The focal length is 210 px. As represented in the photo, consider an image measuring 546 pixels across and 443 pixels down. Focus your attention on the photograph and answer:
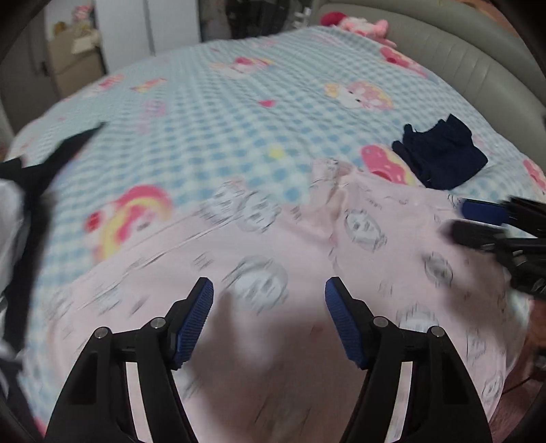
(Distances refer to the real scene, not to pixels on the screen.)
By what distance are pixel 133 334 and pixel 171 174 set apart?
0.663 feet

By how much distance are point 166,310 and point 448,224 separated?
0.941ft

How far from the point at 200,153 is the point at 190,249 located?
144mm

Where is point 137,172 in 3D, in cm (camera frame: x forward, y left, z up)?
(23.4, 17.2, 7.2)

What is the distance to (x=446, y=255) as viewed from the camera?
0.153m

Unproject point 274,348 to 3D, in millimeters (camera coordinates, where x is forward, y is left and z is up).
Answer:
(124, -4, -81)

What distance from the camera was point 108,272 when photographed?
0.490ft

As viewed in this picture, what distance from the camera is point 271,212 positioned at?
0.601 ft

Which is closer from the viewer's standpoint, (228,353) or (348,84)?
(228,353)

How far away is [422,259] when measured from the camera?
15.4 cm

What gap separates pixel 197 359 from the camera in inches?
4.54

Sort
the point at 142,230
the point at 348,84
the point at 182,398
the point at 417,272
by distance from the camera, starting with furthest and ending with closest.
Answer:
the point at 348,84 > the point at 142,230 > the point at 417,272 > the point at 182,398

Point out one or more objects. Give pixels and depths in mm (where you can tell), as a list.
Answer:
- grey padded headboard (460,55)
- pale pink garment (273,258): 161 mm
- pink plush toy (361,25)
- blue checked bedspread (238,112): 310 mm
- folded dark navy garment (440,153): 248 mm

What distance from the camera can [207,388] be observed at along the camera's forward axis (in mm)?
104

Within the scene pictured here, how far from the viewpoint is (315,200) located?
0.186m

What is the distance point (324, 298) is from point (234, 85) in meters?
0.461

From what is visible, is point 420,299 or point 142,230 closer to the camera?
point 420,299

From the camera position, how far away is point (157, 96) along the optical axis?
38.8 cm
